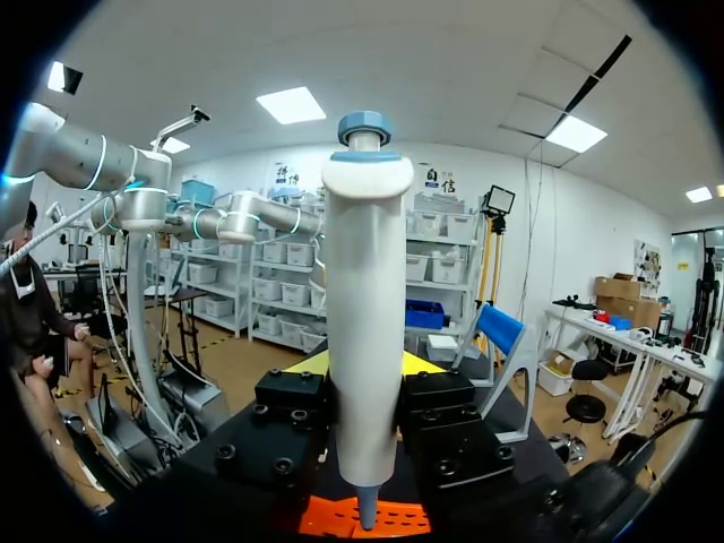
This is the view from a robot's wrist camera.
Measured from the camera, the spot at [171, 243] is 292.1 cm away.
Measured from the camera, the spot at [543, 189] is 236.2 cm away.
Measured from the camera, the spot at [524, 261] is 241.1 cm away.
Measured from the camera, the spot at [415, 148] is 267.0 cm away.
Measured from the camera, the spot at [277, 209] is 84.4 cm away.
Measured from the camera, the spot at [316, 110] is 209.8 cm away.
